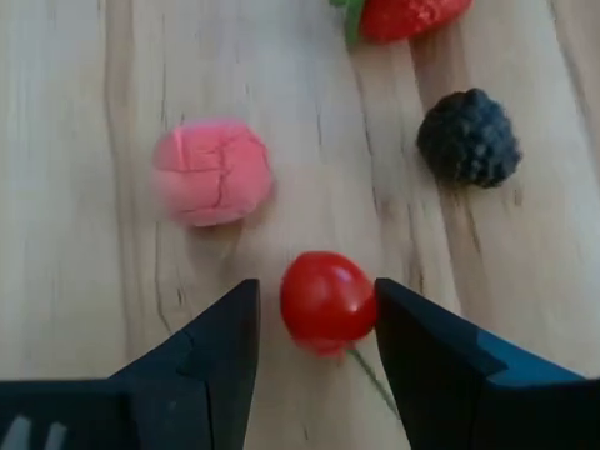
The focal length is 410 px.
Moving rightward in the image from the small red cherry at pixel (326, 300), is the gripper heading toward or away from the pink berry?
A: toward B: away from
B
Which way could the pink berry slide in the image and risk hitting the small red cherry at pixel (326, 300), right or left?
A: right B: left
A
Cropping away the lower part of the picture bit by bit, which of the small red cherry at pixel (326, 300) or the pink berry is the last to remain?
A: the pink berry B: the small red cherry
A
